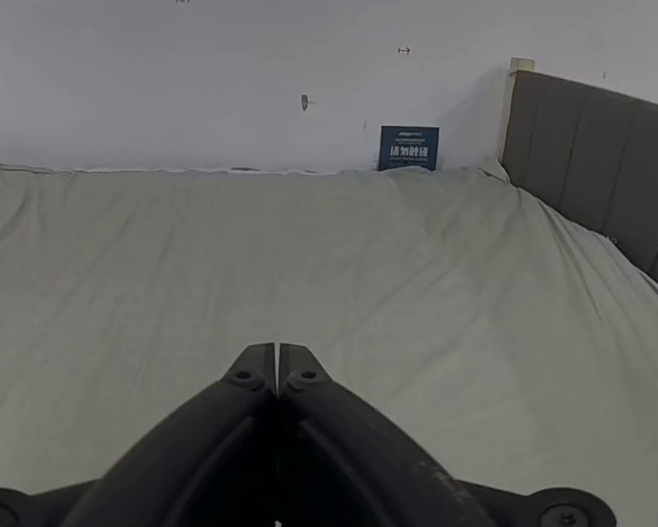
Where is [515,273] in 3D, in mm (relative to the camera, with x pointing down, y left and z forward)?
(27, -308, 651)

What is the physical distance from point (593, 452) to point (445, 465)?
0.552 ft

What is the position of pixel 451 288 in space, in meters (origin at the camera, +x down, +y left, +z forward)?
(0.043, -0.185, 0.621)

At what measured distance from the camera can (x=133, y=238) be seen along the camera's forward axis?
69.0 centimetres

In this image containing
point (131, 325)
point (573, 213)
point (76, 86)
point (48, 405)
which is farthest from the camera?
point (76, 86)

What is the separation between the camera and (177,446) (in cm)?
6.9

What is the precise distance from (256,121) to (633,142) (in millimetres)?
913

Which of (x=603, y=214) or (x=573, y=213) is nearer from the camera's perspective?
(x=603, y=214)

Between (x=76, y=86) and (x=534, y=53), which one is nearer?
(x=76, y=86)

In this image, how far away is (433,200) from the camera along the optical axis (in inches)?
36.62

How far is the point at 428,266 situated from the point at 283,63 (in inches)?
27.04

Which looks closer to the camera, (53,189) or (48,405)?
(48,405)

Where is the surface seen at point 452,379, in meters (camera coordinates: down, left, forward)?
(0.140, -0.145, 0.474)

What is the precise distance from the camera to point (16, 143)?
1004 mm

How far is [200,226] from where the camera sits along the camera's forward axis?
0.761 metres

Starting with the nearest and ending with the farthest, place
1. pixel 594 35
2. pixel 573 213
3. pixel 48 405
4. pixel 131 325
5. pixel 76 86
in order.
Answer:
pixel 48 405 < pixel 131 325 < pixel 573 213 < pixel 76 86 < pixel 594 35

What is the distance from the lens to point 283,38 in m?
0.968

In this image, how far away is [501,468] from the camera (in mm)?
375

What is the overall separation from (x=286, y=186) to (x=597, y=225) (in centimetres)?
69.8

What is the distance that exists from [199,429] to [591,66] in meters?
1.517

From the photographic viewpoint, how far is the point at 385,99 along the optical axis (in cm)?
108.8

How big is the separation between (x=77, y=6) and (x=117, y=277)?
83.6cm

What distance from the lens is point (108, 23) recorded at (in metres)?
0.876
